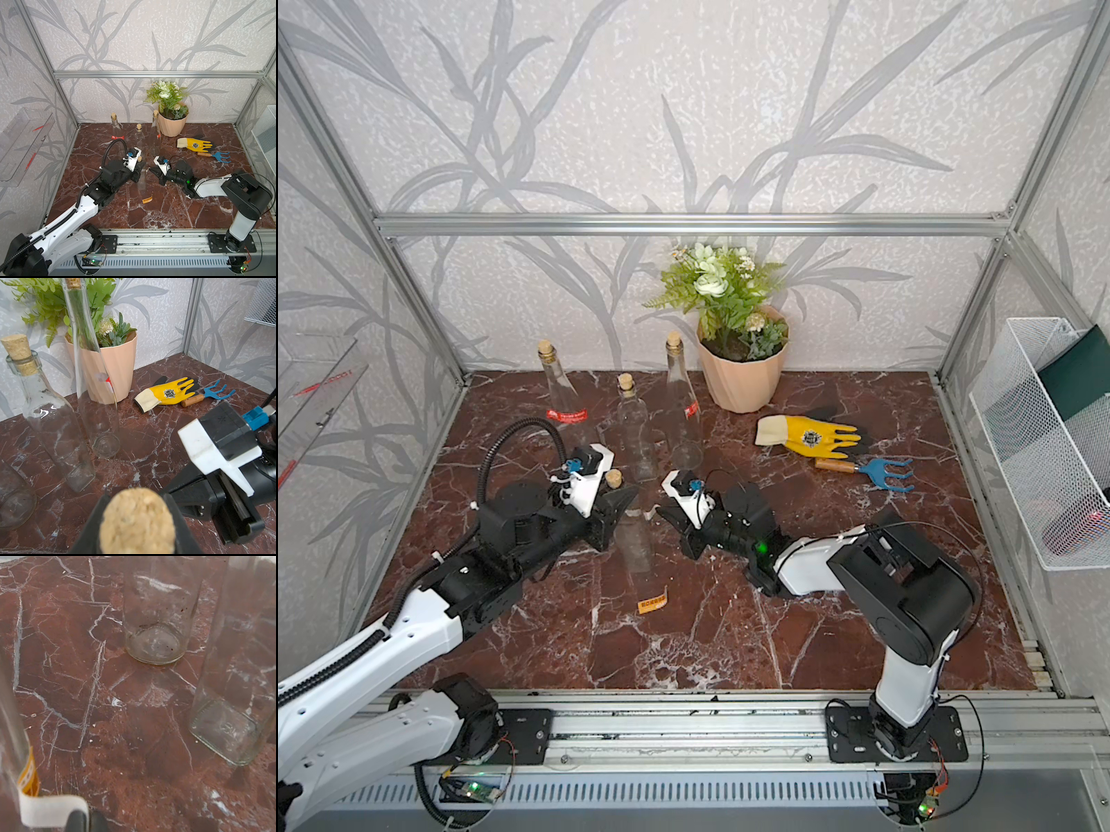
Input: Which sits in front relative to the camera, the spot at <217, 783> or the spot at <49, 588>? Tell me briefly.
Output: The spot at <217, 783> is nearer.
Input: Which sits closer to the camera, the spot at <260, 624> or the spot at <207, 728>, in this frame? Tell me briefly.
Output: Closer: the spot at <260, 624>
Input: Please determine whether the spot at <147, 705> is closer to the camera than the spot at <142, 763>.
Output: no
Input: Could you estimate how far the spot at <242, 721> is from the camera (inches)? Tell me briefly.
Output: I'd estimate 9 inches.
